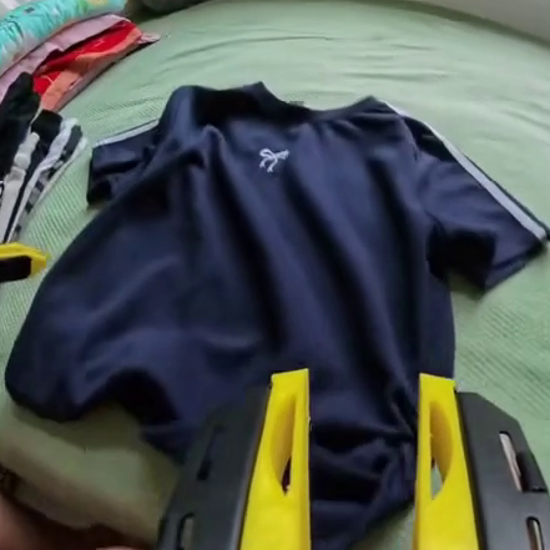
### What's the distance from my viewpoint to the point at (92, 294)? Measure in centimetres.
From the lens, the point at (92, 294) is about 37.8 cm away.

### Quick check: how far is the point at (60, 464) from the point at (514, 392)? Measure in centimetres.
The distance from the point at (60, 464) to the point at (514, 392) is 46.4 cm.

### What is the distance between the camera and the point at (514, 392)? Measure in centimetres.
In camera coordinates, the point at (514, 392) has a depth of 25.3 cm.

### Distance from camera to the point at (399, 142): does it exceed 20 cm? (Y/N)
Y.

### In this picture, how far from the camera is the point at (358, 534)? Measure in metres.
The point at (358, 534) appears at a camera distance of 0.200 m.

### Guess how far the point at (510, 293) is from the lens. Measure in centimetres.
The point at (510, 293) has a depth from the camera of 31.3 cm.

